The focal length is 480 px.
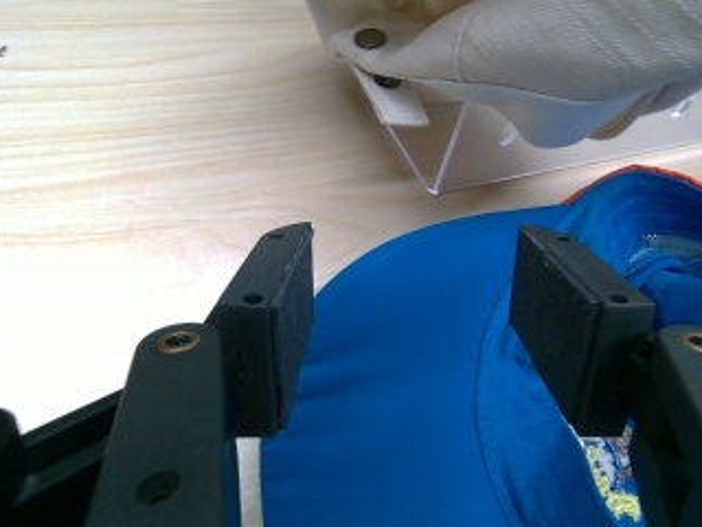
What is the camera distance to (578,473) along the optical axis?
0.142 metres

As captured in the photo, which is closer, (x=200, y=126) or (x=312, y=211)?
(x=312, y=211)

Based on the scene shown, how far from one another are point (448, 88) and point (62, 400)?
15.1 cm

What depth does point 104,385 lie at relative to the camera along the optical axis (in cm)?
14.9

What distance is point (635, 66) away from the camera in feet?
0.325

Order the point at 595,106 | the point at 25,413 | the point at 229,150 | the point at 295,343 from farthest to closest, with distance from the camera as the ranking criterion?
the point at 229,150, the point at 25,413, the point at 595,106, the point at 295,343

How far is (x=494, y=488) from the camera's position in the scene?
0.464 ft

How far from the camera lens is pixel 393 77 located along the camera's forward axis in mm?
174

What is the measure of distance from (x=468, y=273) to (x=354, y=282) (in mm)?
39

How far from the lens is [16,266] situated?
0.169 metres

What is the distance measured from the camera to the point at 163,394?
6.4 cm

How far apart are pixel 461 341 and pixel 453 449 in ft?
0.109

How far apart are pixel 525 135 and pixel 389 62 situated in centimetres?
5.3

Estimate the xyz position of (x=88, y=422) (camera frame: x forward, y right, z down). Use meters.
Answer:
(0.071, -0.037, 0.023)

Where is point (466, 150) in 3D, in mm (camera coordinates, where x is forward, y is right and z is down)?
(201, 50, -48)

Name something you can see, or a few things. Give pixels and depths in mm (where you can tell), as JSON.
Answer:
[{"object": "clear acrylic stand", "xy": [490, 141]}, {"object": "blue brim", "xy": [413, 418], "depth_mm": 143}]

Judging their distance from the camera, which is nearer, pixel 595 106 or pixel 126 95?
pixel 595 106

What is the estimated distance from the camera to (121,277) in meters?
0.171
